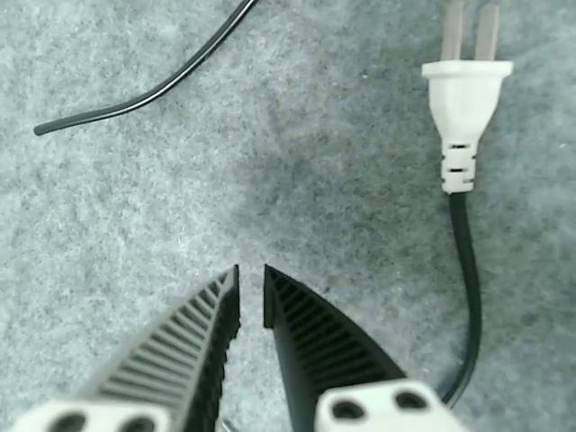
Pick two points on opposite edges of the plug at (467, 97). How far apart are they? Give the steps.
Real span ≈ 2.0 cm
Edge pixels: (428, 85), (495, 107)
Span in the image = √((495 − 428)² + (107 − 85)²) = 71 px
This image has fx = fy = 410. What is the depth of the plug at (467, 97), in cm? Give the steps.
Depth = focal length × real span ÷ span in the image = 410 × 2.0 ÷ 71 = 11.5 cm
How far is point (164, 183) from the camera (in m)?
0.162
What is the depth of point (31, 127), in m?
0.180
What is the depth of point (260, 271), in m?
0.152
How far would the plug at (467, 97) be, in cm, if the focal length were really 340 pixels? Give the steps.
Depth = focal length × real span ÷ span in the image = 340 × 2.0 ÷ 71 = 9.6 cm
